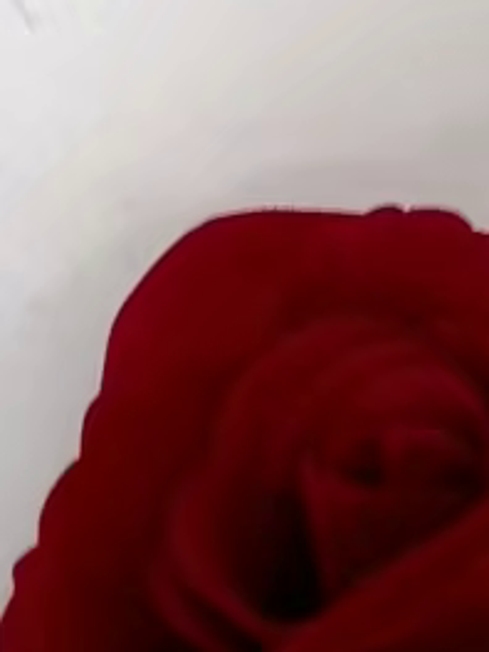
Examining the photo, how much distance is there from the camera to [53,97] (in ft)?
0.365

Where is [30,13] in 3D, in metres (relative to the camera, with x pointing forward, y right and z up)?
(0.110, -0.024, 0.035)

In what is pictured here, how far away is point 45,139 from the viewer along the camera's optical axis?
112 mm

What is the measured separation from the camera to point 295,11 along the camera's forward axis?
110 millimetres

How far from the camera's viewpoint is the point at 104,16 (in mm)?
110

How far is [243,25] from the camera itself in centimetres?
11.0

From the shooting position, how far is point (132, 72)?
0.365 ft

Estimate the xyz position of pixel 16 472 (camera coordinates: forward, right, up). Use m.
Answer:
(0.118, -0.026, -0.017)

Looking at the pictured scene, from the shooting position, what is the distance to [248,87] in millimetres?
112

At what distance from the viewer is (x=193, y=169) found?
113mm

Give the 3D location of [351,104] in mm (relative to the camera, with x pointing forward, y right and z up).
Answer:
(112, 13, 26)

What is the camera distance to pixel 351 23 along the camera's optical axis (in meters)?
0.111
